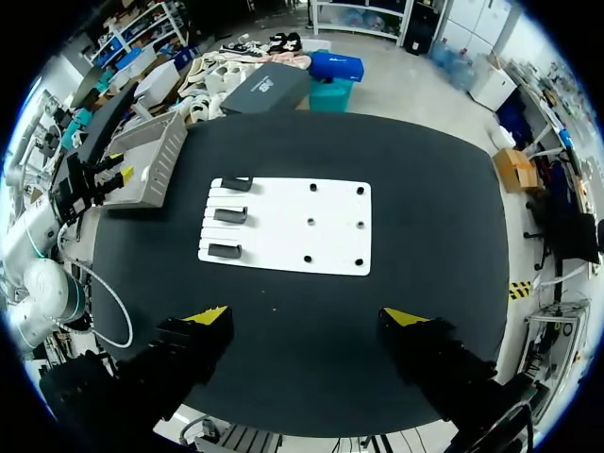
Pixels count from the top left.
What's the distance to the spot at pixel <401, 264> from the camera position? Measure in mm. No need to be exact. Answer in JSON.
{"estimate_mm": 308}
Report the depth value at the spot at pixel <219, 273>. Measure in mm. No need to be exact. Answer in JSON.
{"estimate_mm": 325}
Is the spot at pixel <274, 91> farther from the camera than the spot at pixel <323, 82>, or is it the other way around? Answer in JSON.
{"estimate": "spot at pixel <323, 82>"}
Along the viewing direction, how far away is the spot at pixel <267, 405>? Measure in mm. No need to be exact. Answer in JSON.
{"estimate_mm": 272}
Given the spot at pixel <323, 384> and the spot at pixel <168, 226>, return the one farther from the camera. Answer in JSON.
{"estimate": "spot at pixel <168, 226>"}
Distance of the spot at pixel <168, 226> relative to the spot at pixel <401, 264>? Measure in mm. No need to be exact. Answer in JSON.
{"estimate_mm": 462}
